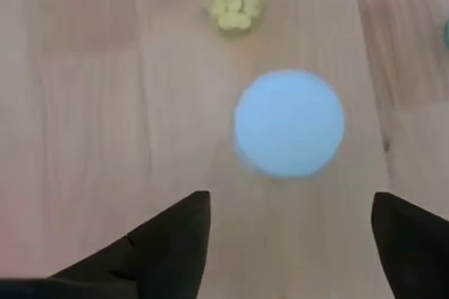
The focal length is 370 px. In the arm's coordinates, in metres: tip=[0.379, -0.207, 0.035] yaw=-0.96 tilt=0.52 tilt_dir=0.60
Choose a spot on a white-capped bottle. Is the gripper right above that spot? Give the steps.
White-capped bottle: pixel (289, 124)
Going straight down, the gripper lands at: (282, 215)
Offset right in the image: about -0.002 m
Offset up in the image: about 0.021 m
Image right, in the arm's axes = (cos(yaw), sin(yaw)) = (cos(-0.96), sin(-0.96)) = (0.574, -0.819)
Image up, in the arm's axes = (-sin(yaw), cos(yaw)) = (0.819, 0.574)
Move = offset right * image right + offset up * image up = -0.002 * (0.574, -0.819) + 0.021 * (0.819, 0.574) = (0.016, 0.014) m
Target = tip + move = (0.379, -0.207) + (0.016, 0.014) = (0.395, -0.193) m
Length of the move = sqrt(0.016^2 + 0.014^2) = 0.021 m
Lined up (within 0.02 m)? 0.021 >= 0.02, so no
